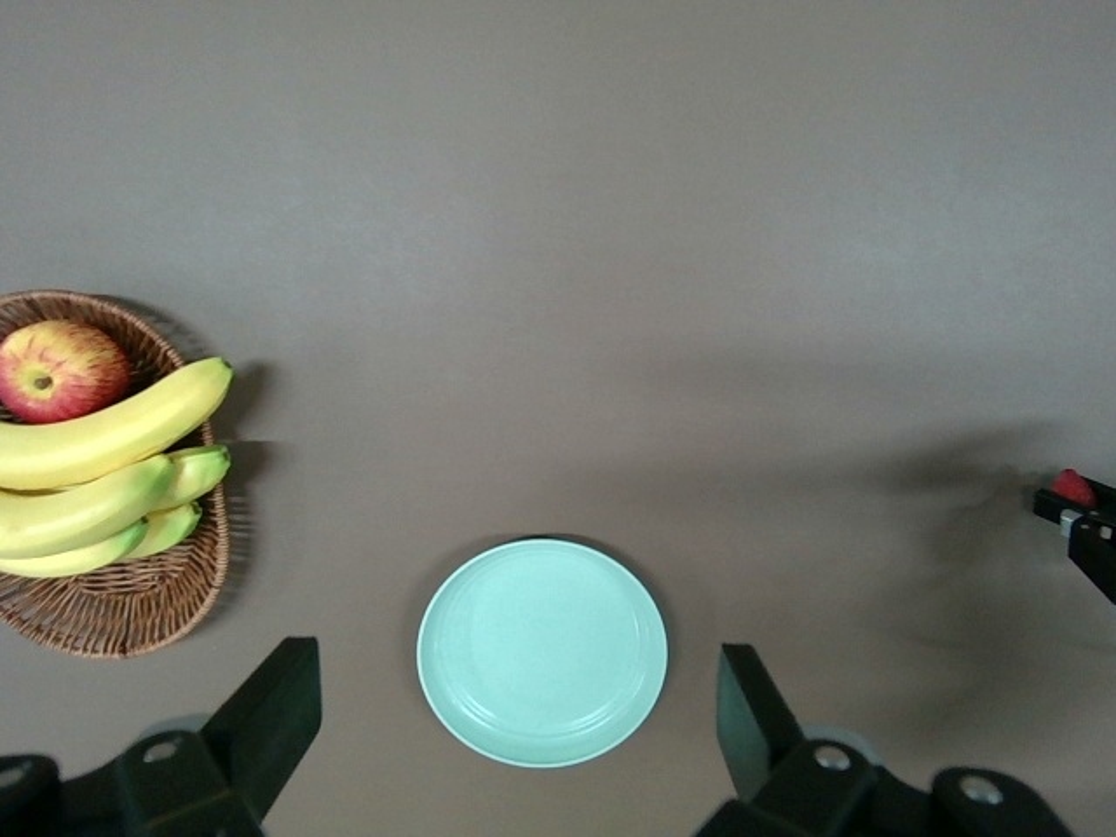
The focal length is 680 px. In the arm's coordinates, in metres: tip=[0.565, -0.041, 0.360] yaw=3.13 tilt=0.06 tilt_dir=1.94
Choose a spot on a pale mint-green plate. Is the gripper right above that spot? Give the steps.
Pale mint-green plate: pixel (541, 637)
Going straight down, the gripper lands at: (539, 437)
Gap right in the image ≈ -0.003 m
Gap up in the image ≈ -0.168 m
Image right, in the arm's axes = (cos(yaw), sin(yaw)) = (cos(3.13), sin(3.13)) = (-1.000, 0.012)
Image up, in the arm's axes = (-sin(yaw), cos(yaw)) = (-0.012, -1.000)
Move = gap right · image right + gap up · image up = -0.003 · (-1.000, 0.012) + (-0.168) · (-0.012, -1.000) = (0.005, 0.168) m
New position = tip + move = (0.565, -0.041) + (0.005, 0.168) = (0.570, 0.127) m
Length of the move = √(0.005² + 0.168²) = 0.168 m
Lined up (within 0.02 m)? 0.168 ≥ 0.02, so no
